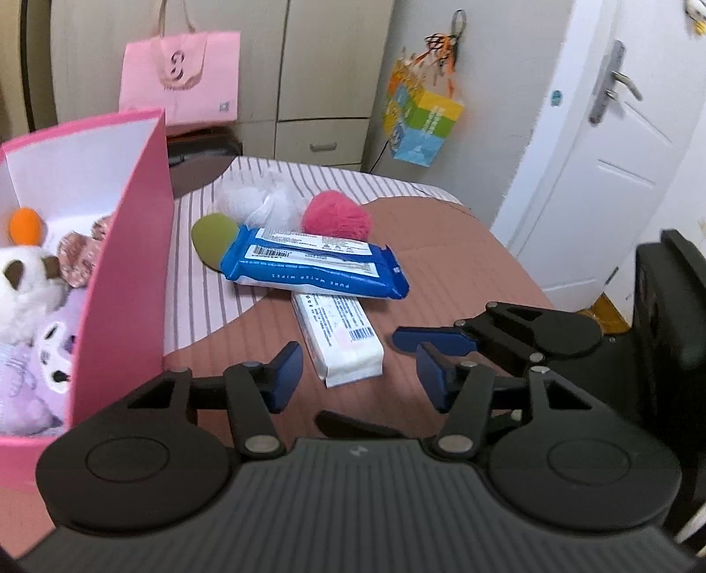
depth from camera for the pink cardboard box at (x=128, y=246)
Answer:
That's 14.0 centimetres.
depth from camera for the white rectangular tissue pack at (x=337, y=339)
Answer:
That's 20.6 centimetres.
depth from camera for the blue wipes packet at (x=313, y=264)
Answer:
That's 22.0 centimetres.
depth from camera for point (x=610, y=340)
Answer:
That's 14.0 centimetres.
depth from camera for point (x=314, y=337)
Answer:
That's 20.6 centimetres.
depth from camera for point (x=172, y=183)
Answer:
That's 35.7 centimetres.
